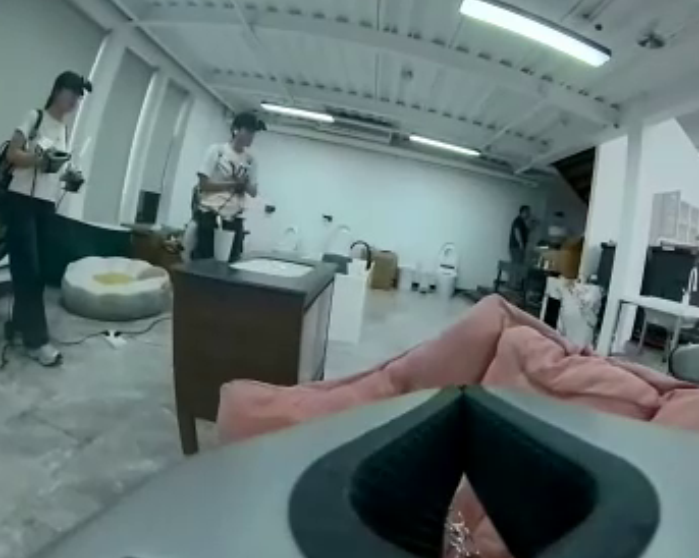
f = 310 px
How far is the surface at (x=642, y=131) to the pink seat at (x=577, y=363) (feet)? 10.6 ft
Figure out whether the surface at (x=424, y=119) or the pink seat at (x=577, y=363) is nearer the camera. the pink seat at (x=577, y=363)
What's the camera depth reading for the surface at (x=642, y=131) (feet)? 6.1 ft
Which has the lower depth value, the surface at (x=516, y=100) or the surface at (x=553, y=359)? the surface at (x=553, y=359)
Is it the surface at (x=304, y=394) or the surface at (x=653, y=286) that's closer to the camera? the surface at (x=304, y=394)
